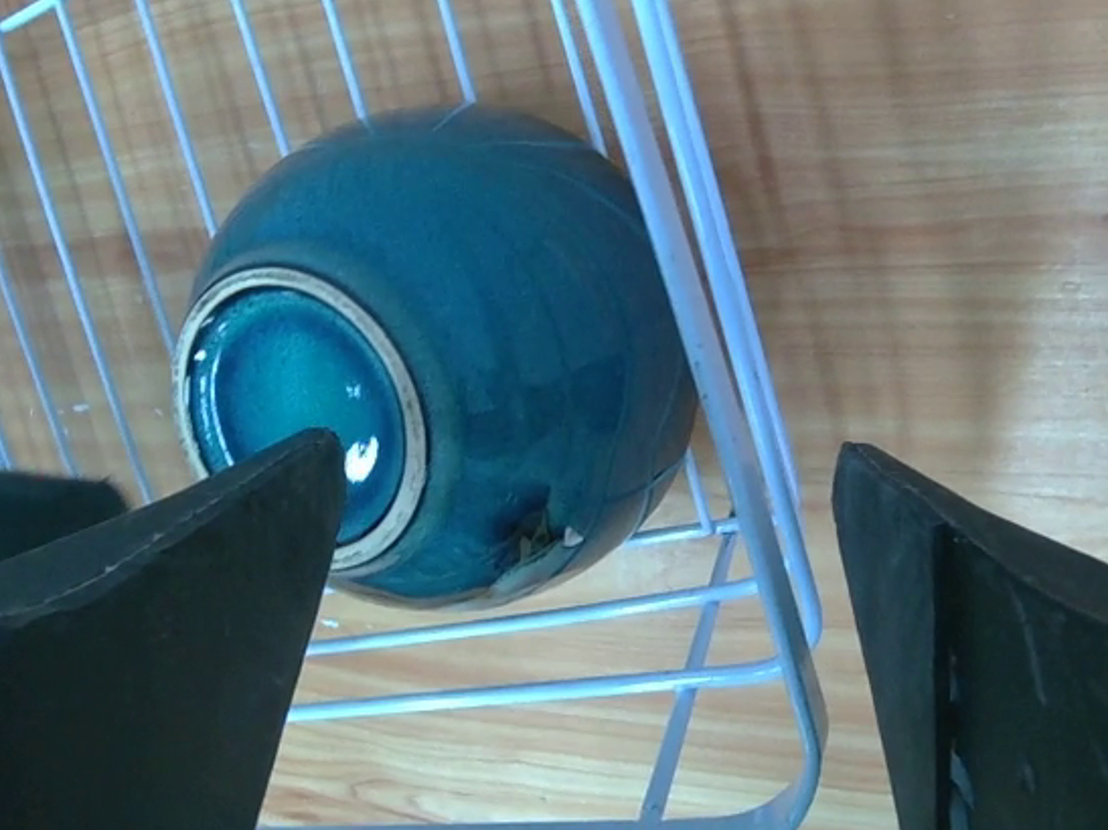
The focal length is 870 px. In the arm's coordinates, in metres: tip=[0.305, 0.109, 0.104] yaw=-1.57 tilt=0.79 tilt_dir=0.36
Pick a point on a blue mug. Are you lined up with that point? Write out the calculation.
Blue mug: pixel (428, 312)
Going straight down, the gripper lands at: (640, 414)
Error right in the picture ≈ -0.030 m
Error up in the picture ≈ 0.023 m
Picture right, in the arm's axes = (cos(yaw), sin(yaw)) = (cos(-1.57), sin(-1.57)) = (0.001, -1.000)
Picture up, in the arm's axes = (-sin(yaw), cos(yaw)) = (1.000, 0.001)
Move = error right × picture right + error up × picture up = -0.030 × (0.001, -1.000) + 0.023 × (1.000, 0.001) = (0.023, 0.030) m
Goal = tip + move = (0.305, 0.109) + (0.023, 0.030) = (0.328, 0.139) m
Length of the move = √(0.023² + 0.030²) = 0.038 m
Lined up (within 0.02 m)? 0.038 ≥ 0.02, so no
